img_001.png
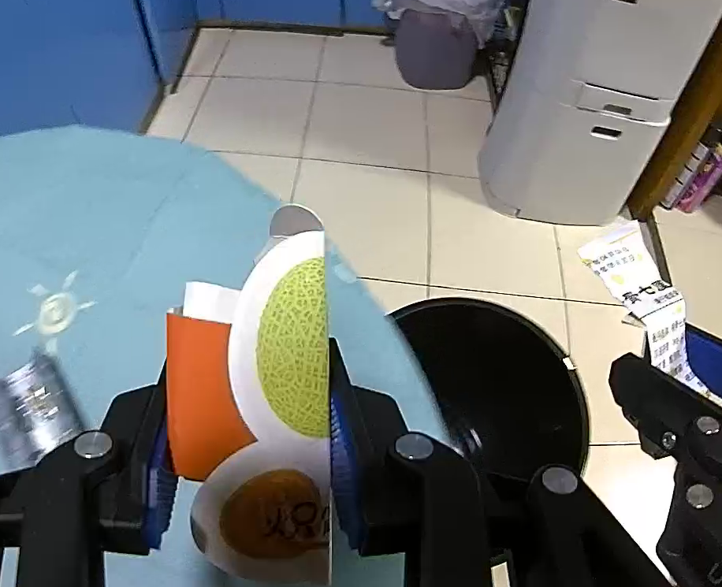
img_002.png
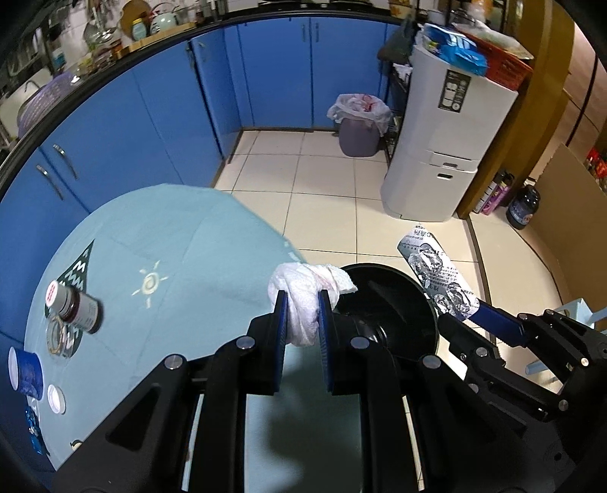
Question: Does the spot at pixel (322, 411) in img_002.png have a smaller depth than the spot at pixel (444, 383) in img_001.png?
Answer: Yes.

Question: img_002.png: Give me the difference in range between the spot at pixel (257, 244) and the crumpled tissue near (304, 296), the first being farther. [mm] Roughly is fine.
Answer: 112

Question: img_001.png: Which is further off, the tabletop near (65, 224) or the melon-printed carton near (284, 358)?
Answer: tabletop

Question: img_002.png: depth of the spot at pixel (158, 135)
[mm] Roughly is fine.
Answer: 632

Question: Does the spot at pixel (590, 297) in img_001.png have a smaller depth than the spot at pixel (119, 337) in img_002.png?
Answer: No.

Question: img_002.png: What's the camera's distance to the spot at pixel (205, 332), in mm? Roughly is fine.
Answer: 178

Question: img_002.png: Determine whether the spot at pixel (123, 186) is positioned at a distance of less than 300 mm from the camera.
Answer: No.

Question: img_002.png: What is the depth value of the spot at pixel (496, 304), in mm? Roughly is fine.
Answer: 697

